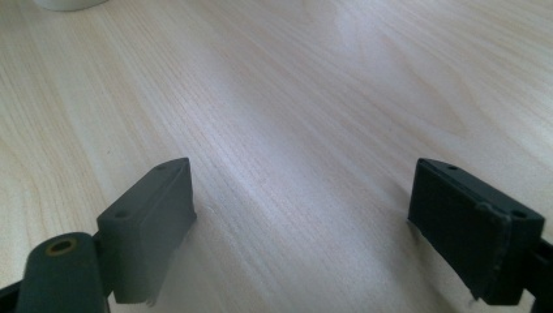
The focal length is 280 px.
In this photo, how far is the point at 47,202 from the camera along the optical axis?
0.109 meters

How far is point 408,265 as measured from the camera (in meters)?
0.098

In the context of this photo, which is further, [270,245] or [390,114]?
[390,114]

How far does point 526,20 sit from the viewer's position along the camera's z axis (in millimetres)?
155

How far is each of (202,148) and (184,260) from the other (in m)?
0.045

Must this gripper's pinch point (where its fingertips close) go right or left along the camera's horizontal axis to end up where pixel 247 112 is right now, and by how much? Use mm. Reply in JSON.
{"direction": "left", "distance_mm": 22}

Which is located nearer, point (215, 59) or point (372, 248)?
point (372, 248)

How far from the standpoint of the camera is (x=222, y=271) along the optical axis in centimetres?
9.7

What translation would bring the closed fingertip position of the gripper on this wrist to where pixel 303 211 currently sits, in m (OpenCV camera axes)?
(0.002, 0.012, -0.005)

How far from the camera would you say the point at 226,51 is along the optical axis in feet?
0.481

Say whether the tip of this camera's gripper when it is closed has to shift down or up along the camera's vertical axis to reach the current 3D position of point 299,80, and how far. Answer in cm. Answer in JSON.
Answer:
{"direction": "up", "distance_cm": 4.5}

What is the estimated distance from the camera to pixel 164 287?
3.72 inches

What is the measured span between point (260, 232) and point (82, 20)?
0.158 metres

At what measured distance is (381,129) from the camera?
124mm

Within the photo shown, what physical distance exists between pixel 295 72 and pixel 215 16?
0.061 metres

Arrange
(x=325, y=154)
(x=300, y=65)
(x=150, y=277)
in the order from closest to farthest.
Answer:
(x=150, y=277)
(x=325, y=154)
(x=300, y=65)

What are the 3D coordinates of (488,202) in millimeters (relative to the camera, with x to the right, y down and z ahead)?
(48, 10, 63)

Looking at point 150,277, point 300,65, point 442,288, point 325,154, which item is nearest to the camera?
point 150,277

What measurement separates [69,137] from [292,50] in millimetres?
112

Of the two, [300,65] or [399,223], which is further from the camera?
[300,65]

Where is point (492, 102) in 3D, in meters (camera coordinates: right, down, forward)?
(0.101, -0.025, 0.130)

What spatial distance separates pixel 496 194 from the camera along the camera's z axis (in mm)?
66

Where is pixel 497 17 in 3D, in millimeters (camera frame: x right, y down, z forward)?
(124, -78, 156)

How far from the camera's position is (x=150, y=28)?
15.5cm

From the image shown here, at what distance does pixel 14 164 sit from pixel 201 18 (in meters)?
0.113

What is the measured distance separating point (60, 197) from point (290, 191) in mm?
90

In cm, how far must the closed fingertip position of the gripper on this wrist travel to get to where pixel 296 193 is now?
0.6
